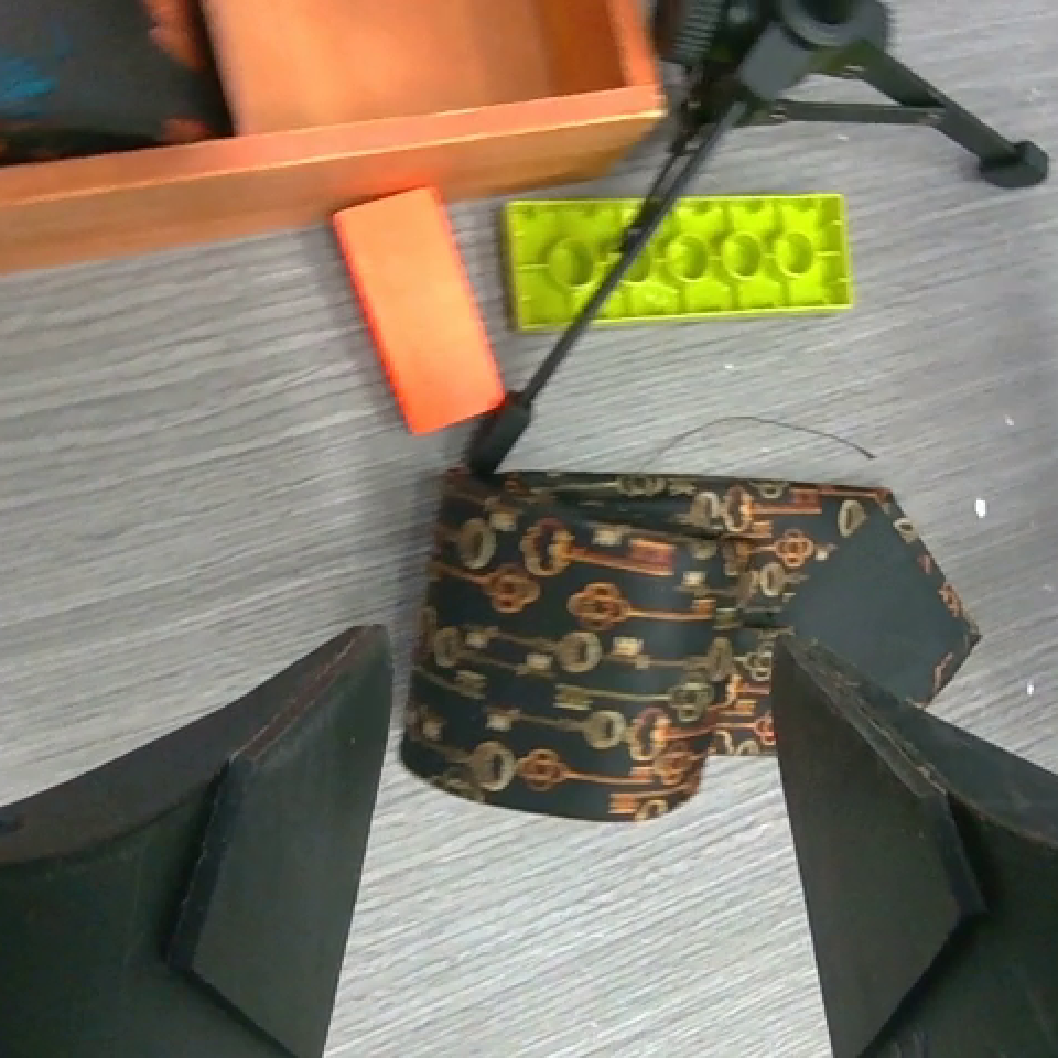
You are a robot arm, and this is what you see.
Before I do anything, I need to know how wide the orange block is. (in cm) Leave out the unit. 2.7
Tell me the distance between the green plate at (686, 261) and the roll at (585, 660). (in cm) Leave out the unit. 11.7
Looking at this picture, how long is the orange block? (in cm) Leave out the unit. 5.5
